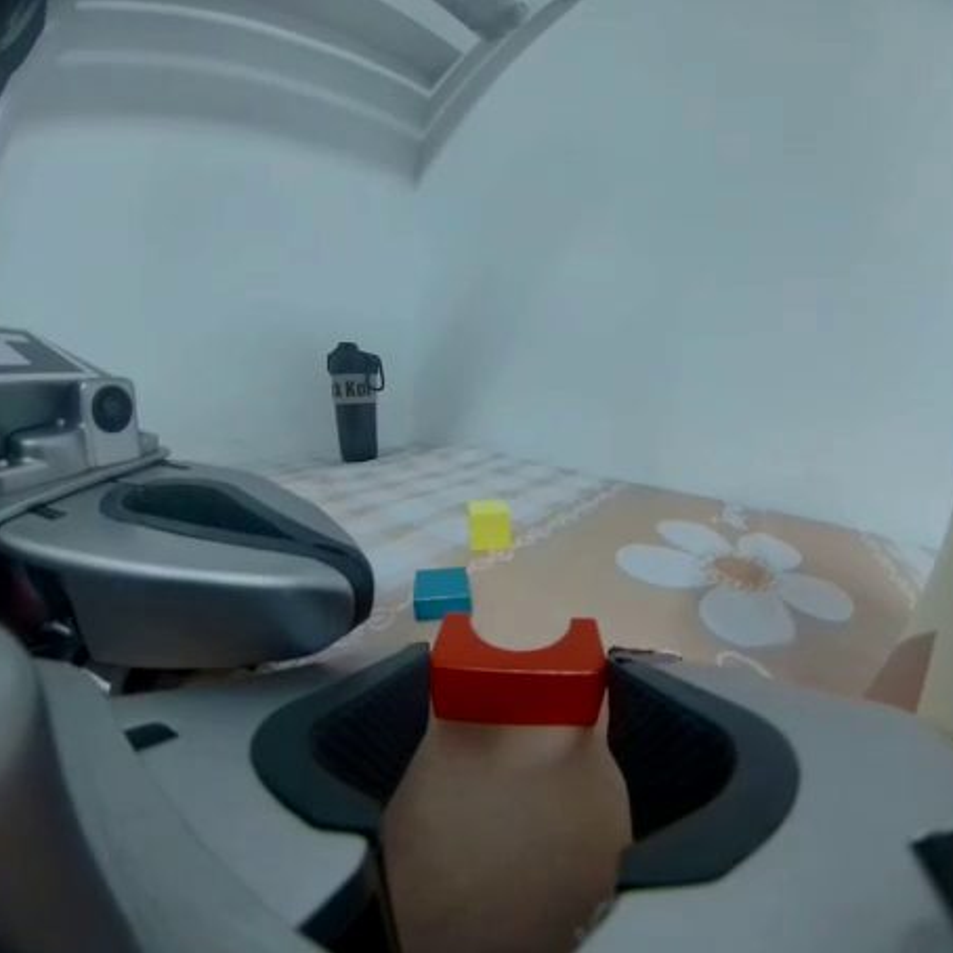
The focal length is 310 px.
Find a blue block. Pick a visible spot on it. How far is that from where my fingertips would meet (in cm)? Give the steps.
Where the fingertips would meet: pixel (495, 639), depth ~ 10.7 cm
Blue block: pixel (441, 593), depth ~ 16.3 cm
Forward = object depth - fingertip depth = 16.3 - 10.7 = 5.6 cm
Right of the fingertips ~ -3.2 cm
Down from the fingertips ~ 0.2 cm
Distance = sqrt(forward**2 + right**2 + down**2) = sqrt(5.6**2 + (-3.2)**2 + 0.2**2) = 6.5 cm
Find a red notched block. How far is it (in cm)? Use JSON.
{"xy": [517, 670], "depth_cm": 10.6}
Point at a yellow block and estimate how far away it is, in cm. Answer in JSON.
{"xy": [490, 521], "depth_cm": 23.4}
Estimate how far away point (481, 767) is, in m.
0.086
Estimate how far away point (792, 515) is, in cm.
31.2
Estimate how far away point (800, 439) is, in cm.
30.0
